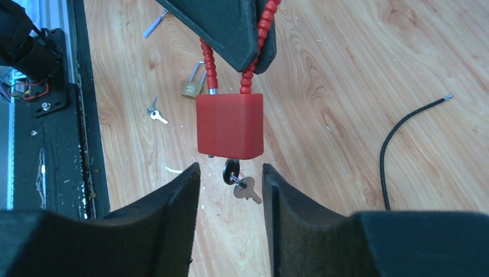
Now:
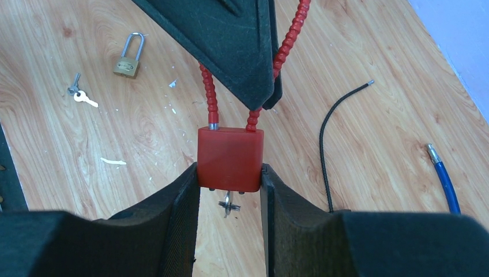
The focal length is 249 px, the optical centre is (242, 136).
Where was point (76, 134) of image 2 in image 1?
[149, 146]
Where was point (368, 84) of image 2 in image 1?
[445, 99]
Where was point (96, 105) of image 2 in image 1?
[166, 122]
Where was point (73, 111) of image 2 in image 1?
[149, 127]
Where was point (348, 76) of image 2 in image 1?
[417, 91]
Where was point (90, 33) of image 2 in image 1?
[167, 64]
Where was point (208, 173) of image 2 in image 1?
moved
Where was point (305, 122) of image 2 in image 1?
[363, 141]
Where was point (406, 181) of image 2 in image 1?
out of view
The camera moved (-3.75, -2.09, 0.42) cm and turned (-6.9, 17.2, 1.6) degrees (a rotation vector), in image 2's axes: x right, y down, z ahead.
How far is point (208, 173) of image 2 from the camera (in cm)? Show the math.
Match in image 1: it moved, so can't triangulate
Estimated depth ≈ 12.8 cm
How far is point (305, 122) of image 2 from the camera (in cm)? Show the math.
Match in image 1: (363, 141)
Lens distortion: small
Corrected for the turn = (363, 141) rotated by (6.9, -17.2, -1.6) degrees = (280, 110)
Disparity in x = 280 - 305 = -25 px
Pixels from centre = 280 - 242 = 38 px
Depth = (focal length · move right - pixels from centre · move ahead) / disparity = (249 · (-3.75) - 38 · 0.42) / (-25) = (-933.75 - 15.96) / (-25) = -949.71 / (-25) = 38.0 cm
